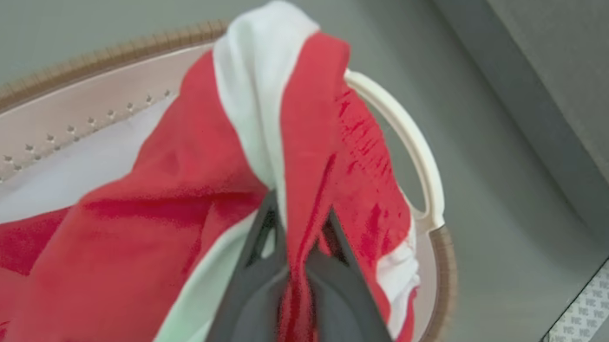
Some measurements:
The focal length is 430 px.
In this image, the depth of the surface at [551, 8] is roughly 346 mm.
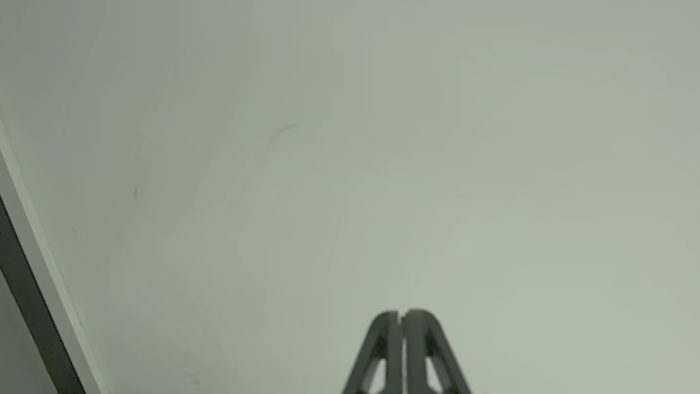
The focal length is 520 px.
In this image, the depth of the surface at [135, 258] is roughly 644 mm.
